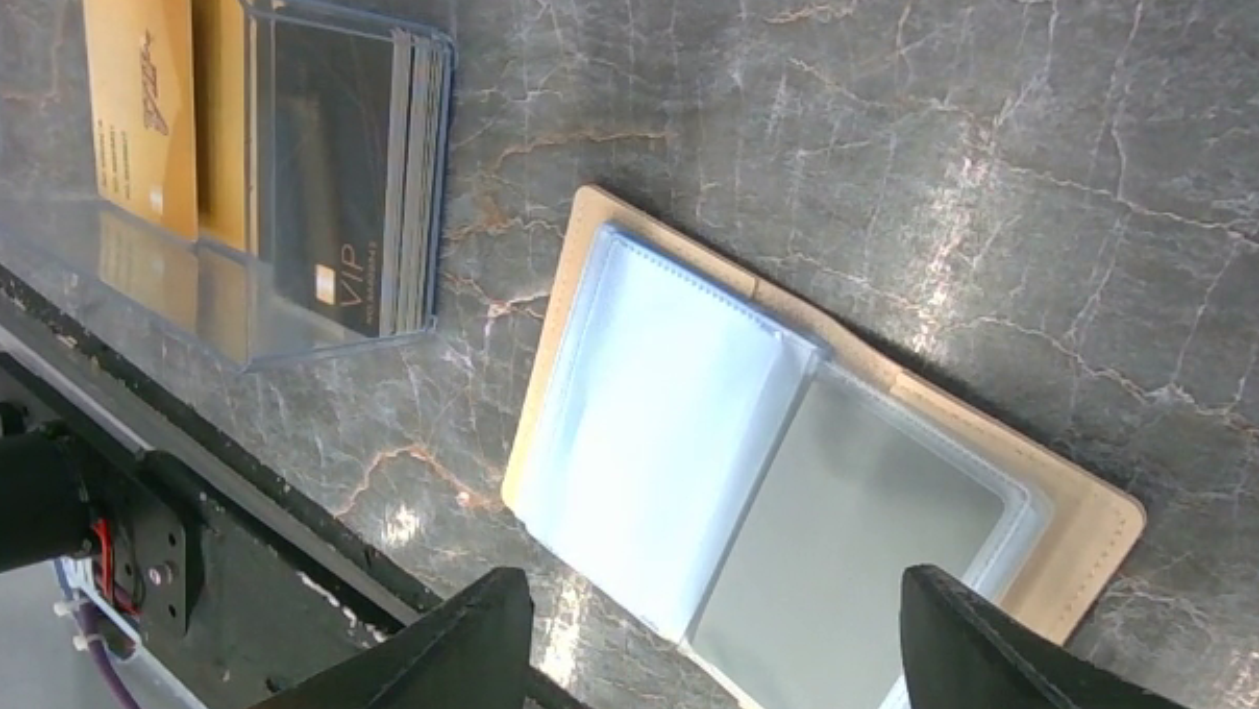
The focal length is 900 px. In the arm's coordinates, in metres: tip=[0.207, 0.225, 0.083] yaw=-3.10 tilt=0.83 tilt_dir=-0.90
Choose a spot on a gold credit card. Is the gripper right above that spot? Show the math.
Gold credit card: at (140, 38)
Spot straight below the gripper: (876, 498)
Gap right in the picture ≈ -0.279 m
Gap up in the picture ≈ 0.130 m
Picture right, in the arm's axes = (cos(yaw), sin(yaw)) = (cos(-3.10), sin(-3.10)) = (-0.999, -0.042)
Picture up, in the arm's axes = (-sin(yaw), cos(yaw)) = (0.042, -0.999)
Move = gap right * picture right + gap up * picture up = -0.279 * (-0.999, -0.042) + 0.130 * (0.042, -0.999) = (0.284, -0.118) m
New position = tip + move = (0.207, 0.225) + (0.284, -0.118) = (0.491, 0.107) m
Length of the move = sqrt(0.284^2 + (-0.118)^2) = 0.308 m
Lined up (within 0.02 m)? 0.308 >= 0.02, so no
